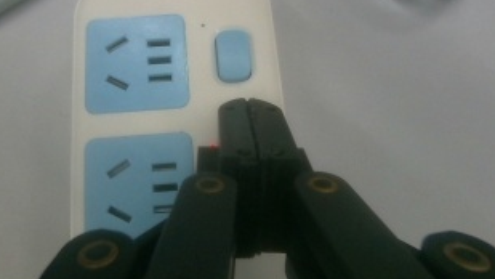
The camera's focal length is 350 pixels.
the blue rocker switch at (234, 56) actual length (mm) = 19
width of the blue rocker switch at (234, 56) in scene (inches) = 0.5
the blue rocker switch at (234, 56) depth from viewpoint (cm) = 11.7
